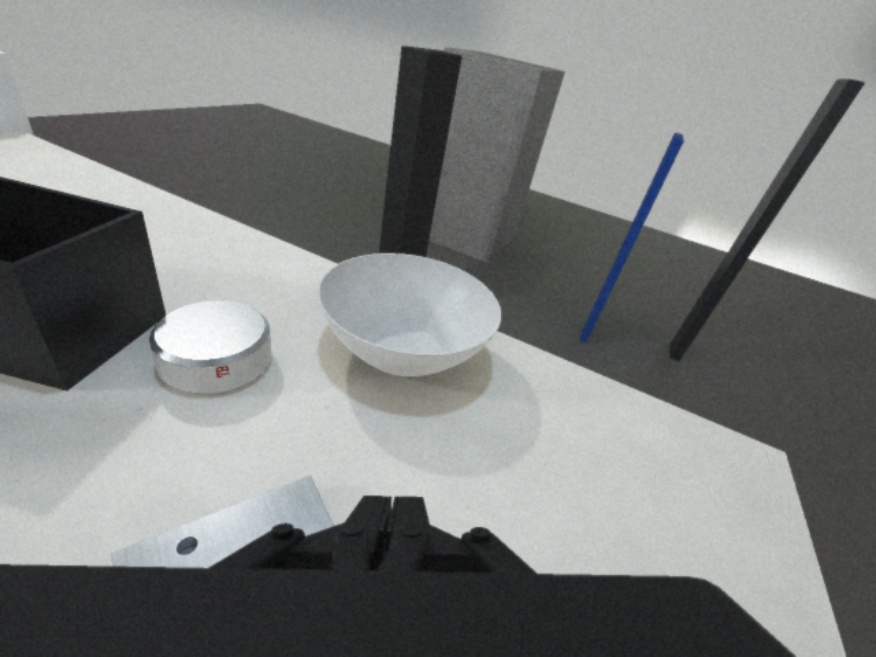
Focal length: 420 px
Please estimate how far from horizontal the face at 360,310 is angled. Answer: 48°
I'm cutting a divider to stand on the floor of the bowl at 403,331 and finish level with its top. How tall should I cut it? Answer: 6 cm
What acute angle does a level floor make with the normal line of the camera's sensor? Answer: 35°
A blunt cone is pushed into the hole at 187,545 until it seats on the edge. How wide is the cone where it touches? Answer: 1 cm
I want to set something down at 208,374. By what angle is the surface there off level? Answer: 89°
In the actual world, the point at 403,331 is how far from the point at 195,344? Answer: 18 cm
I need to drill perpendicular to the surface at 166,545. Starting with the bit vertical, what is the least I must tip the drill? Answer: 0°
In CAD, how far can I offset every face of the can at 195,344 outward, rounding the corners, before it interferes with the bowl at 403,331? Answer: 5 cm
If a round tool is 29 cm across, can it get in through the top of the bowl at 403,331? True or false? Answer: false
